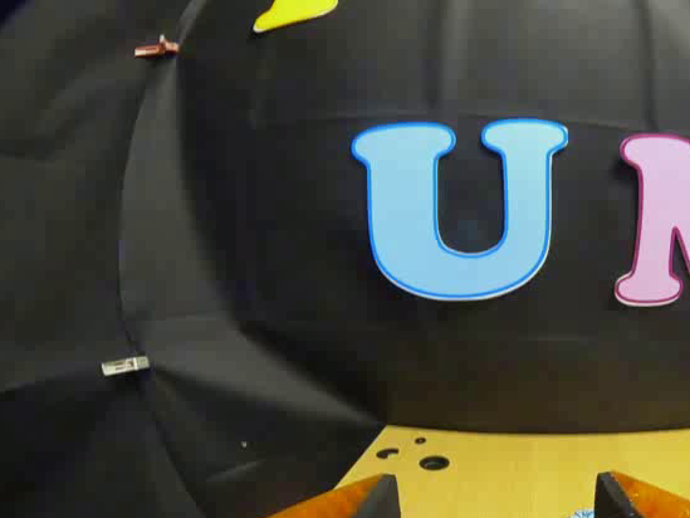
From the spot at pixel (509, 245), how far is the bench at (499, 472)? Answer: 0.41m.
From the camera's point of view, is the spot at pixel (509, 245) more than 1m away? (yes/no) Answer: No.
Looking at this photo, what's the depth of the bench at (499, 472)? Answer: 0.51m.
